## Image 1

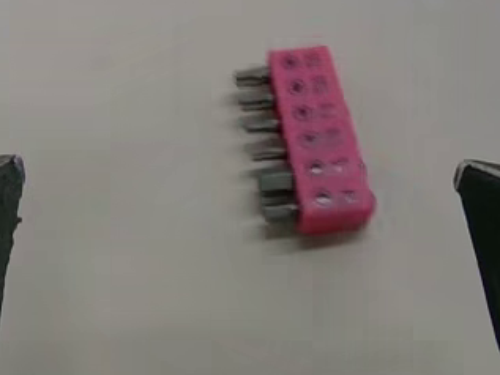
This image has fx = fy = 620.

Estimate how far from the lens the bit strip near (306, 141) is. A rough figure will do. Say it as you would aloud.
fifteen centimetres
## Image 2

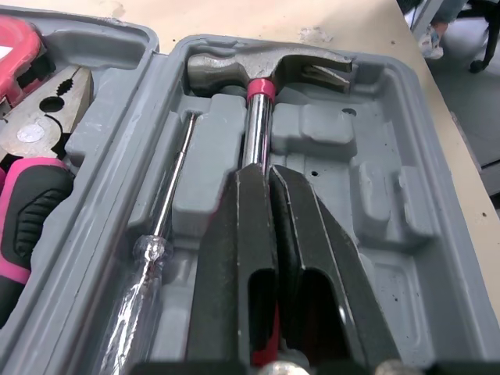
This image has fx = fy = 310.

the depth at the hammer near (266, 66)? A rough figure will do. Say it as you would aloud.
fifteen centimetres
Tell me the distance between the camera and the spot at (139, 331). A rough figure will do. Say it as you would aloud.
nine centimetres
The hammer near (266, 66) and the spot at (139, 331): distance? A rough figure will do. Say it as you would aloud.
twelve centimetres
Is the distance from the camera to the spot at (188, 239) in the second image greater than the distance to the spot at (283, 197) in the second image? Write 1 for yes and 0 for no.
1
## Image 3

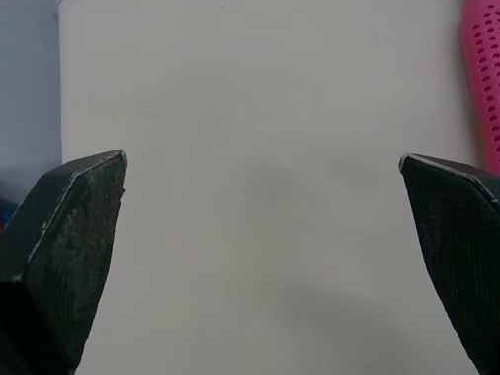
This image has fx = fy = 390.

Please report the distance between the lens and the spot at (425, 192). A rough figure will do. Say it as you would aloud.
nine centimetres
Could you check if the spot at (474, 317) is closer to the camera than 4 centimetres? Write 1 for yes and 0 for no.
0
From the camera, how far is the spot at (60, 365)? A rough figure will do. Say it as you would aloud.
six centimetres
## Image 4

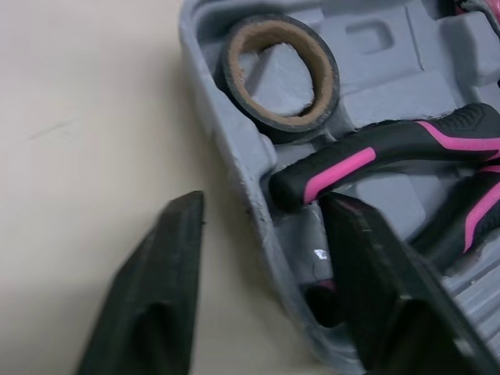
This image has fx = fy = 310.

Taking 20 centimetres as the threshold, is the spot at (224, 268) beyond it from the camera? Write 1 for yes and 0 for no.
0
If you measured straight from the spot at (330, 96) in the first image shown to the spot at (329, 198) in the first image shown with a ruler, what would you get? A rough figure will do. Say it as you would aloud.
three centimetres
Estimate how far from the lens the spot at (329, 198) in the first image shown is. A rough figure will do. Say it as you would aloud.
fourteen centimetres
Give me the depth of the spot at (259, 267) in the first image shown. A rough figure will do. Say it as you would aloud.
fourteen centimetres
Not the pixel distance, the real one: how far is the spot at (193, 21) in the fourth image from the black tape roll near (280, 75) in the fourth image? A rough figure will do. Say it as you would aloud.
three centimetres
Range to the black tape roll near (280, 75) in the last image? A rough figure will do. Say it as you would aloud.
ten centimetres
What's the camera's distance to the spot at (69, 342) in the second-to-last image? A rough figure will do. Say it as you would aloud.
six centimetres
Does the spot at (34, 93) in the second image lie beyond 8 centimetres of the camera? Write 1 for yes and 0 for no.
1
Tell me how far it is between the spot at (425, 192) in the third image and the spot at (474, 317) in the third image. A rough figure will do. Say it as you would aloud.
three centimetres
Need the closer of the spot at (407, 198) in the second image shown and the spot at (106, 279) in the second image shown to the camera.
the spot at (106, 279) in the second image shown
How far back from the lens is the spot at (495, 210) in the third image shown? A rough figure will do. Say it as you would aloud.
six centimetres
